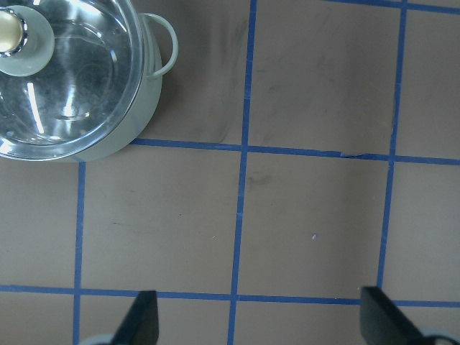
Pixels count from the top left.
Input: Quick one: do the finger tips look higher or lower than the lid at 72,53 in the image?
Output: lower
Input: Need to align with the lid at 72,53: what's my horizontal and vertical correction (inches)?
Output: 8.0 to the left; 7.0 up
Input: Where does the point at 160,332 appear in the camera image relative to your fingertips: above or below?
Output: below
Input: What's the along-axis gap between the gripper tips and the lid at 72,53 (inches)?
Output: 10.0
